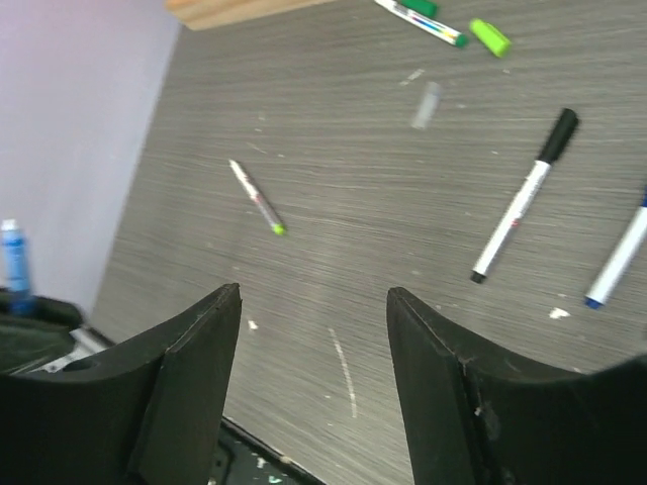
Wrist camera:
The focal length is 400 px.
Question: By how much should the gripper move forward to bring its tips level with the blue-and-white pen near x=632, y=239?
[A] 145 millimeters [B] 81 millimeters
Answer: B

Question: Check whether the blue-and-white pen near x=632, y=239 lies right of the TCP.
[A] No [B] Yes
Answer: B

